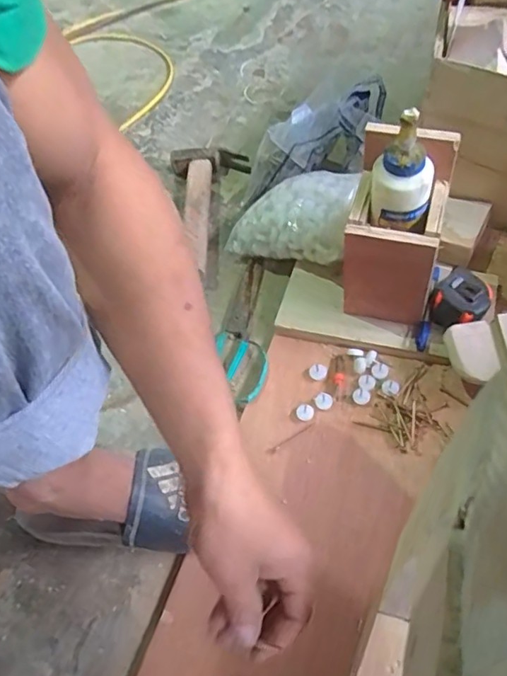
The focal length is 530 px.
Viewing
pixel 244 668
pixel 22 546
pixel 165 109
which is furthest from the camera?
pixel 165 109

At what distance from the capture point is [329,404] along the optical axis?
1.954ft

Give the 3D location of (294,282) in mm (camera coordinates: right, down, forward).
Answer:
(57, -68, 695)

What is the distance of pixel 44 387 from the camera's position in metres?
0.309

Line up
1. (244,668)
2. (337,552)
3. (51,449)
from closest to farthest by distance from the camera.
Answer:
(51,449) < (244,668) < (337,552)

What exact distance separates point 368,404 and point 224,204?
0.431 metres

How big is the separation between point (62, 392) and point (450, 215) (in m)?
0.563

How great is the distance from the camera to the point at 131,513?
1.634ft

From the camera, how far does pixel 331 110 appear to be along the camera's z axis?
718 millimetres

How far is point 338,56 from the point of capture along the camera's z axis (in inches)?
40.67

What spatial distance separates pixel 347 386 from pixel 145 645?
34.5 cm

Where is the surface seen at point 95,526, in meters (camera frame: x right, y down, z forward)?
(-0.154, 0.190, 0.530)

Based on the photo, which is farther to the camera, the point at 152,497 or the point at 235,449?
the point at 152,497

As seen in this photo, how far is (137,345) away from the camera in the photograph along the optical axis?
1.199 ft

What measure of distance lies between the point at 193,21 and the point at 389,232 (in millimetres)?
897

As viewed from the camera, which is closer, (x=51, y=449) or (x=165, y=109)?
(x=51, y=449)

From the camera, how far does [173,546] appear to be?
521 millimetres

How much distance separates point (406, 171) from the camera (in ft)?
1.669

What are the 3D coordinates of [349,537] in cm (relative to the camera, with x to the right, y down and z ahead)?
(9.9, 20.5, 51.0)

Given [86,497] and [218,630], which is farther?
[86,497]

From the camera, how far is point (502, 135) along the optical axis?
625mm

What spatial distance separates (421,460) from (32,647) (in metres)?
0.431

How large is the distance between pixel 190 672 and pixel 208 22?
118.9 centimetres
